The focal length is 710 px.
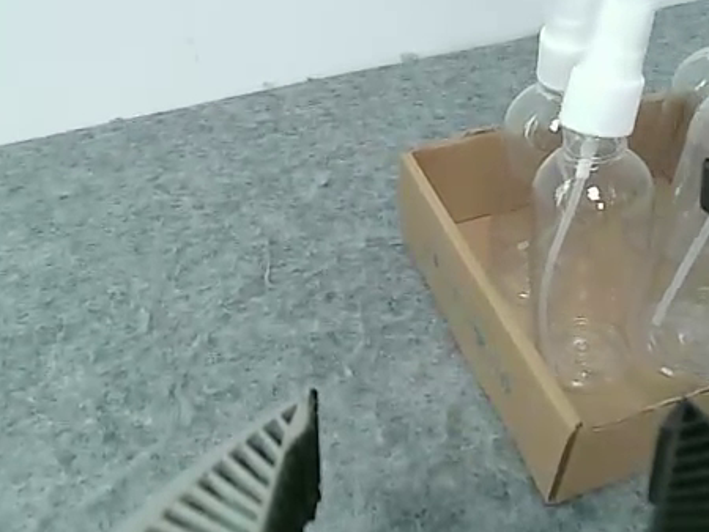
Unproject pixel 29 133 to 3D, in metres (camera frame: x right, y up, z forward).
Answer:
(-0.203, 0.083, 0.463)

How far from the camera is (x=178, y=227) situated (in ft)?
1.160

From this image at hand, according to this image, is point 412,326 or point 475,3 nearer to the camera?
point 412,326

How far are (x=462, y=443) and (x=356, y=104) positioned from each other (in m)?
0.226

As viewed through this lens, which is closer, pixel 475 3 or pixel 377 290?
pixel 377 290

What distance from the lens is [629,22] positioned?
0.746 ft

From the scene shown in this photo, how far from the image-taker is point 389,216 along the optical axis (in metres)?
0.352

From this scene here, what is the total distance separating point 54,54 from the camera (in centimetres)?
43.4

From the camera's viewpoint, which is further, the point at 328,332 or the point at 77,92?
the point at 77,92

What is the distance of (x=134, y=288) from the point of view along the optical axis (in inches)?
12.84

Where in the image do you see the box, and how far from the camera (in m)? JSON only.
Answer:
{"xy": [484, 326], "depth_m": 0.264}

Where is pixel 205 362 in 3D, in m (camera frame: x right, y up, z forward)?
(-0.061, -0.040, 0.295)

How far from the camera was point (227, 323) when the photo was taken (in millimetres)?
309

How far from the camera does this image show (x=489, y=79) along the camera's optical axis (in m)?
0.428

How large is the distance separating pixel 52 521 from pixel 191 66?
0.298 metres

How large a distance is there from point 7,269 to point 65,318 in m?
0.047

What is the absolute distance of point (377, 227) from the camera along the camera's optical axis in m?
0.347

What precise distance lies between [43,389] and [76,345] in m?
0.023
